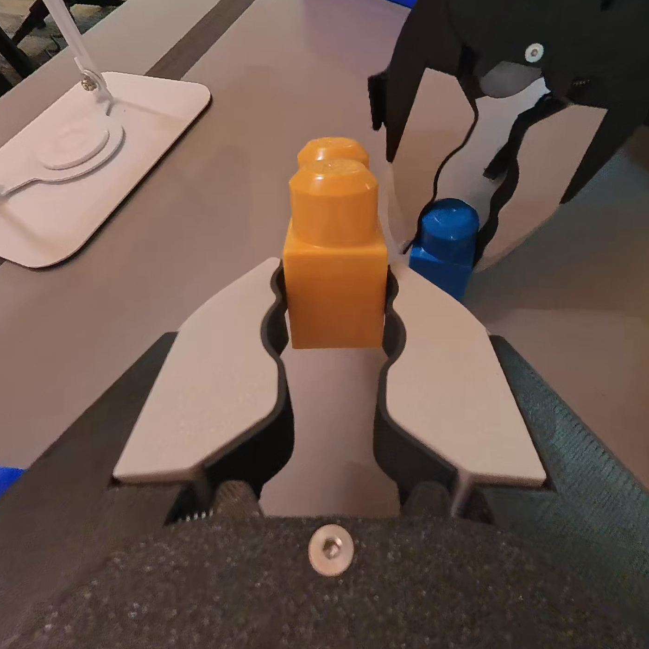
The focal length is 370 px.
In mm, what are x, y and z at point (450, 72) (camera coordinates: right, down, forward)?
(49, -99, 135)

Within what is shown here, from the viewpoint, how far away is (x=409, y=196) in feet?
0.569

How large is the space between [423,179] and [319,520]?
6.06 inches

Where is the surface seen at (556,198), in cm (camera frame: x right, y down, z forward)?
(10.4, -5.7, 15.8)

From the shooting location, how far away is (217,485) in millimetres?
67

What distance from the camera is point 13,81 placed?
6.119 feet

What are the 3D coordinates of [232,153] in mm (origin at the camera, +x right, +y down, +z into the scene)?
(-76, -145, 303)

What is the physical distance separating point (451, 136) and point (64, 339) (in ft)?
0.840

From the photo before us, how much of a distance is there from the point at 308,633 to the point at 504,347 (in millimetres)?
69

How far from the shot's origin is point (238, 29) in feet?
1.295

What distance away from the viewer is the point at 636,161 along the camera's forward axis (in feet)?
0.780

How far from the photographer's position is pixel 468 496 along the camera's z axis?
65mm

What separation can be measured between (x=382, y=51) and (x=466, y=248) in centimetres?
27.6

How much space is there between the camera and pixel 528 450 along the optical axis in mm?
67

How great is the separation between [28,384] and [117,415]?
214mm

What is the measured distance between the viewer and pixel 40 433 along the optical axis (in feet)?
0.726

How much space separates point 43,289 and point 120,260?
0.182ft

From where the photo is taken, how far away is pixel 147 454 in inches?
2.66
